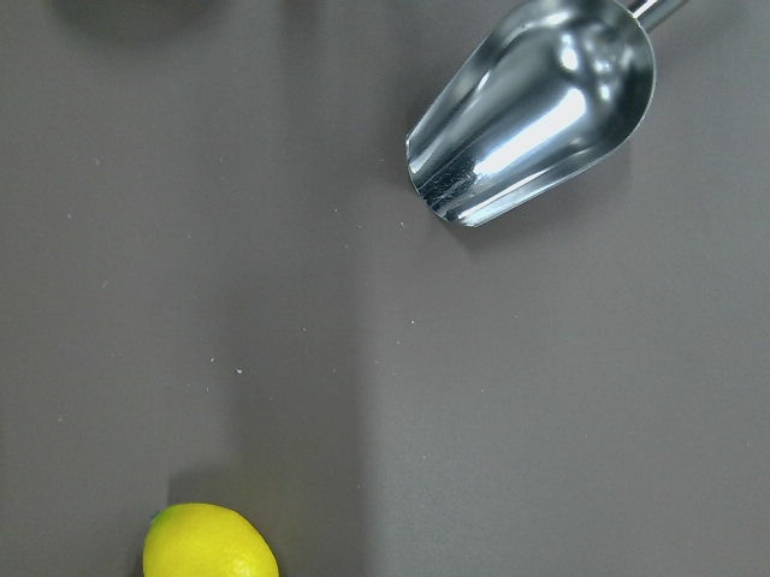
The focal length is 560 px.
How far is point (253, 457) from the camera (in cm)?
36.6
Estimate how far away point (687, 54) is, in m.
0.34
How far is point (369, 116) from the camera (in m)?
0.35
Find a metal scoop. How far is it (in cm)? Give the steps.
Position in the image: (551, 93)
Endpoints: (489, 35), (608, 154)
Apparent size = √((608 - 489)² + (154 - 35)²) = 168 px
True size ≈ 9.8 cm
Depth = focal length · true size / apparent size = 560 · 9.8 / 168 = 32.7 cm
